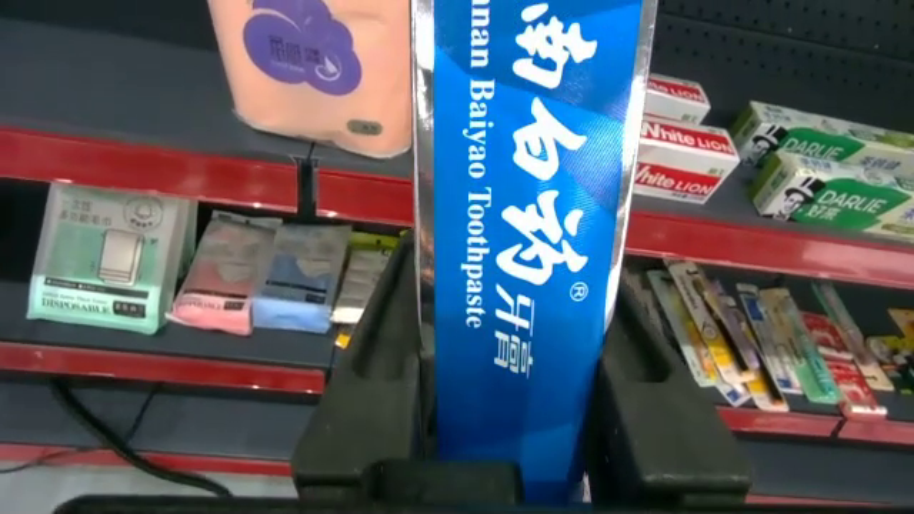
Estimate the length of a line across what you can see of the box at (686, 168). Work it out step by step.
True span ~ 6.6 cm
Edge pixels: (681, 201), (693, 125)
Span in the image = sqrt((693 - 681)**2 + (201 - 125)**2) = 77 px
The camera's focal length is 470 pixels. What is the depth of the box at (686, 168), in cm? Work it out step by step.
Distance = focal length * true span / span in the image = 470 * 6.6 / 77 = 40.3 cm
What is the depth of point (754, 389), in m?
0.796
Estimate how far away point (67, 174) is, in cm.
37.7
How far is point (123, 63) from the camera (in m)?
0.421
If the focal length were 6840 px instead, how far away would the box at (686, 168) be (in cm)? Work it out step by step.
Distance = focal length * true span / span in the image = 6840 * 6.6 / 77 = 586.3 cm
